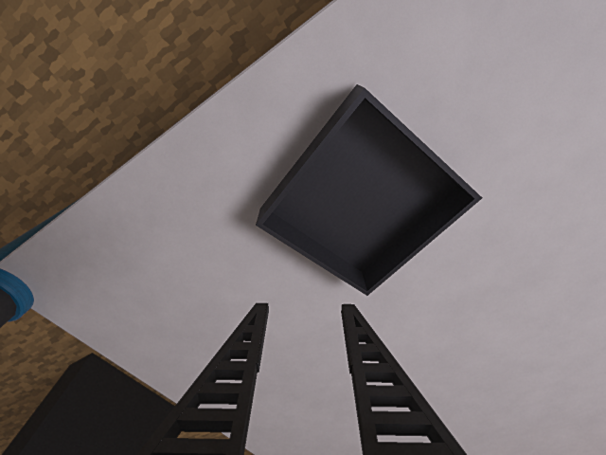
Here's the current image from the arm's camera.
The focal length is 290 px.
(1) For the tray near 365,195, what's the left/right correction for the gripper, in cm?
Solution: Looks like 6.8 cm to the right.
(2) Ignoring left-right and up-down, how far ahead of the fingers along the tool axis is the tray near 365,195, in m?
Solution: Roughly 0.230 m.
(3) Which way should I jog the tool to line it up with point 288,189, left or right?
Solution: It's left for point 288,189.
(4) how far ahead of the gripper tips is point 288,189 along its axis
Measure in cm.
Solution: Something like 18.9 cm.
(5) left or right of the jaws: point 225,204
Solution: Left, no doubt.
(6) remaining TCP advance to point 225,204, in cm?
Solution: Roughly 23.1 cm.
